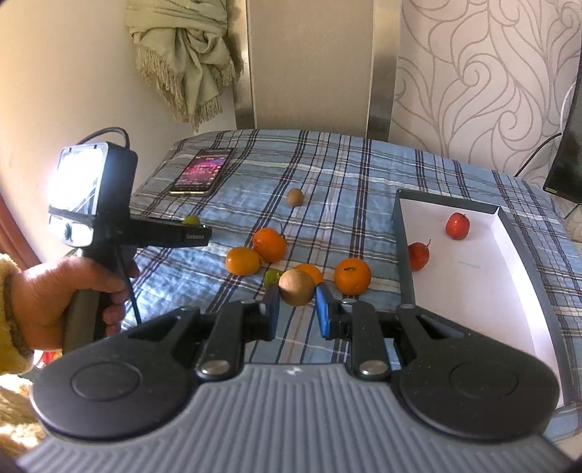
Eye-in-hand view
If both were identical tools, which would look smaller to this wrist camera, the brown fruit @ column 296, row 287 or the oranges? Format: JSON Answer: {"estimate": "the oranges"}
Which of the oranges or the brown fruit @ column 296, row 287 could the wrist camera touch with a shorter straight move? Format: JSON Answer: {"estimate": "the brown fruit"}
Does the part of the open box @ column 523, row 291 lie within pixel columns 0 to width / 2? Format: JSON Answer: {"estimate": "no"}
